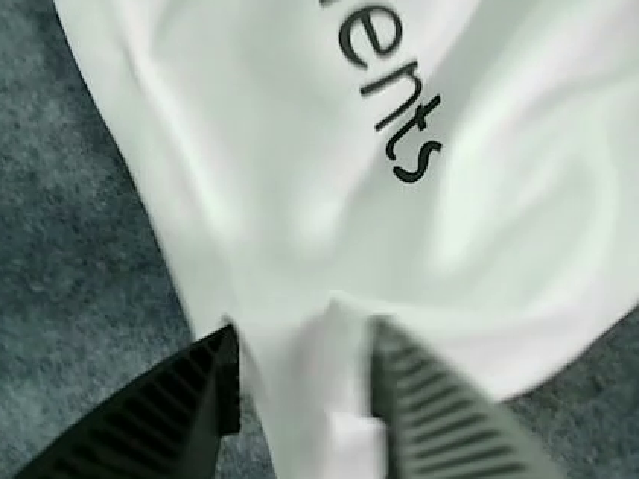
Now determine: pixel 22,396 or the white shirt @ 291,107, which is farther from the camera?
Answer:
pixel 22,396
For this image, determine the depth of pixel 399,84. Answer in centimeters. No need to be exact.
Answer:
17
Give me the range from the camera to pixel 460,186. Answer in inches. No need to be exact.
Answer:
7
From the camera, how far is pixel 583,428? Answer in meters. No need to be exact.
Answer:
0.20
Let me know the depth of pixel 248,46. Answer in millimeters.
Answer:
175
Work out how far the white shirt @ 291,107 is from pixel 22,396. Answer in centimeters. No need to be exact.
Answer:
12
